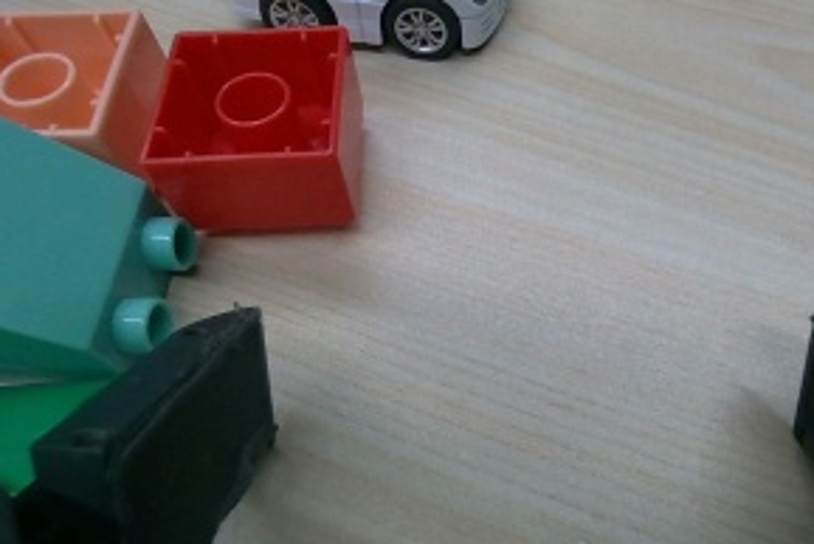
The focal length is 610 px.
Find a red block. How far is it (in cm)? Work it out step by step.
Pixel: (252, 128)
Endpoints: (246, 32), (254, 229)
Size in the image = √((254 − 246)² + (229 − 32)²) = 197 px
Real size ≈ 3.6 cm
Distance from the camera = focal length × real size / size in the image = 610 × 3.6 / 197 = 11.1 cm
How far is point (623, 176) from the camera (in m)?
0.12
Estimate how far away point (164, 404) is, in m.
0.06
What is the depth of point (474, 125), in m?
0.13
